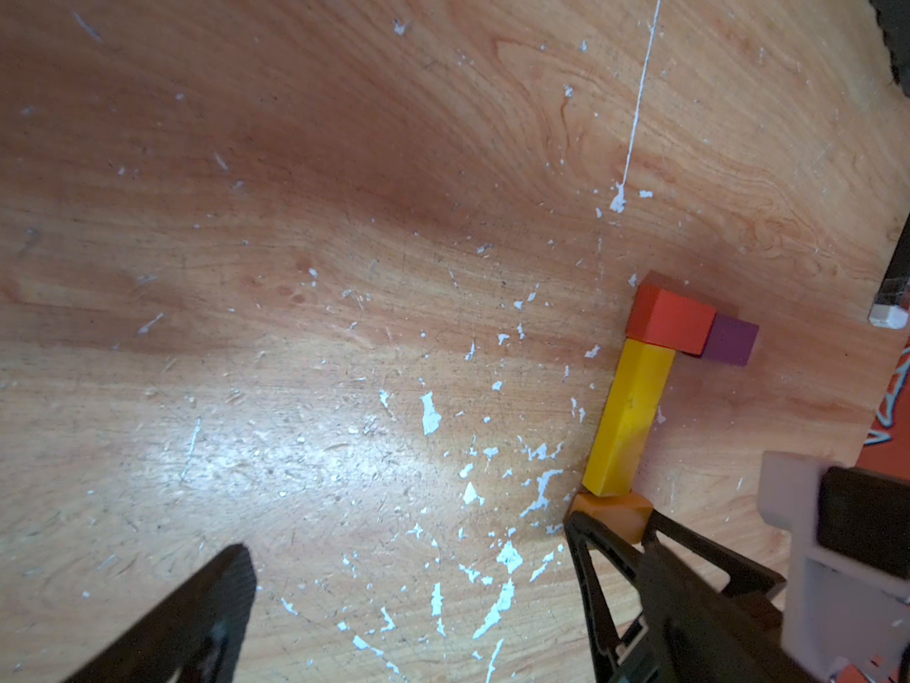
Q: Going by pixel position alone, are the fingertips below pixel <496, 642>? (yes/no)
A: no
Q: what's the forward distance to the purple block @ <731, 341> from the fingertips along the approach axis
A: approx. 6.7 inches
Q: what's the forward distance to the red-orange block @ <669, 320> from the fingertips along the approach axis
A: approx. 5.6 inches
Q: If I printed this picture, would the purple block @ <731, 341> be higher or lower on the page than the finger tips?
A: higher
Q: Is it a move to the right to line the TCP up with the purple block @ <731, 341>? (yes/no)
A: yes
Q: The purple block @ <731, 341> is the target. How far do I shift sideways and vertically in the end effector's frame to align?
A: right: 7.5 inches, down: 1.1 inches
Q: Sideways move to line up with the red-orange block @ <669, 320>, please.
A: right: 5.1 inches
